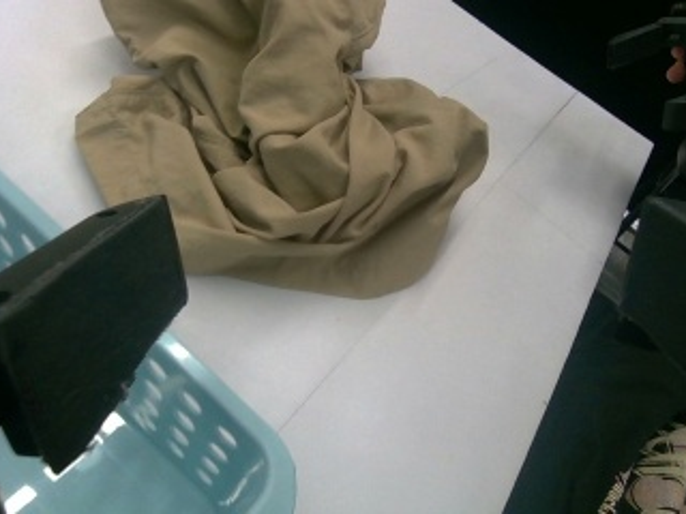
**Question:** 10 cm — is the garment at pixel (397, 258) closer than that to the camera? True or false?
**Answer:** False.

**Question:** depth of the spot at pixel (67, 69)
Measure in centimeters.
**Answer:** Maybe 29.6 cm.

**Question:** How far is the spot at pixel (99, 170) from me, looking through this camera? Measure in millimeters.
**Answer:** That's 247 mm.

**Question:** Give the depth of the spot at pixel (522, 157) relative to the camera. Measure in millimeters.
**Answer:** It's roughly 414 mm from the lens.

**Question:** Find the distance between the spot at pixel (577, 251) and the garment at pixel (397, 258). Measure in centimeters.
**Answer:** Somewhere around 18.2 cm.

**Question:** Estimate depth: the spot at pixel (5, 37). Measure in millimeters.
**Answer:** It's about 294 mm away.

